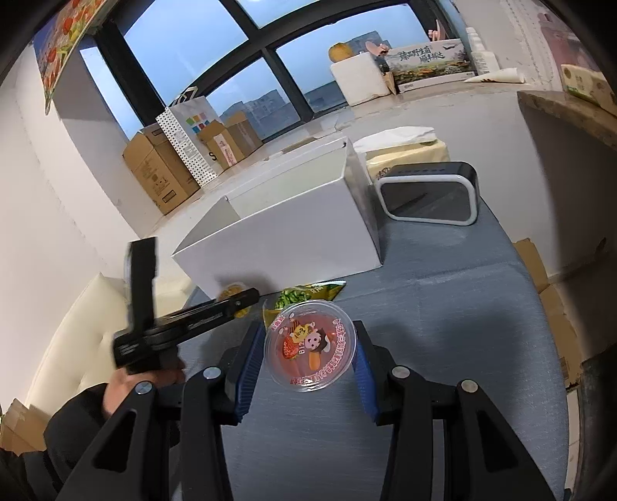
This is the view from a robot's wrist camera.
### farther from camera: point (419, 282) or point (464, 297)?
Point (419, 282)

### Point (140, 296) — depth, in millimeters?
170 millimeters

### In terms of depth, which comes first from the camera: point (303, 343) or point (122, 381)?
Point (303, 343)

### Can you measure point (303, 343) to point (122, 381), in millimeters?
172 millimeters

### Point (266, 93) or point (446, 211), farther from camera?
Point (266, 93)

